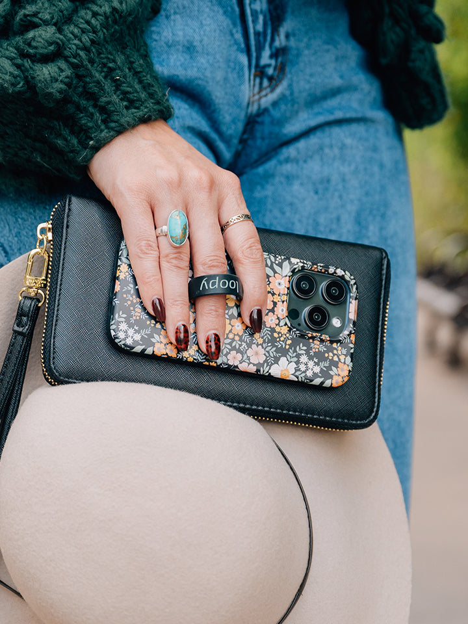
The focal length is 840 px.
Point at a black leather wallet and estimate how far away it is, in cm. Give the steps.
Position in the image: (237, 391)
Endpoints: (47, 292), (380, 363)
Size in pixels = √((380 − 47)² + (363 − 292)²) = 340 px
Actual size ≈ 20.4 cm
Distance = focal length × actual size ÷ size in pixels = 840 × 20.4 ÷ 340 = 50.4 cm
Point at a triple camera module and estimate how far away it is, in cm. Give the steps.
Position in the image: (318, 303)
Endpoints: (294, 273), (342, 332)
Size in pixels = √((342 − 294)² + (332 − 273)²) = 76 px
Actual size ≈ 4.8 cm
Distance = focal length × actual size ÷ size in pixels = 840 × 4.8 ÷ 76 = 53.1 cm
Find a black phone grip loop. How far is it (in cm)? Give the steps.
Position in the image: (216, 285)
Endpoints: (188, 286), (242, 285)
Size in pixels = √((242 − 188)² + (286 − 285)²) = 54 px
Actual size ≈ 3.1 cm
Distance = focal length × actual size ÷ size in pixels = 840 × 3.1 ÷ 54 = 48.2 cm
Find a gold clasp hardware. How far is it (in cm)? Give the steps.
Position in the image: (41, 251)
Endpoints: (32, 296), (45, 223)
Size in pixels = √((45 − 32)² + (296 − 223)²) = 74 px
Actual size ≈ 4.5 cm
Distance = focal length × actual size ÷ size in pixels = 840 × 4.5 ÷ 74 = 51.1 cm
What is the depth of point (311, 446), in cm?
51.7
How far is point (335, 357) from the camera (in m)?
0.526
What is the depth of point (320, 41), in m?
0.606
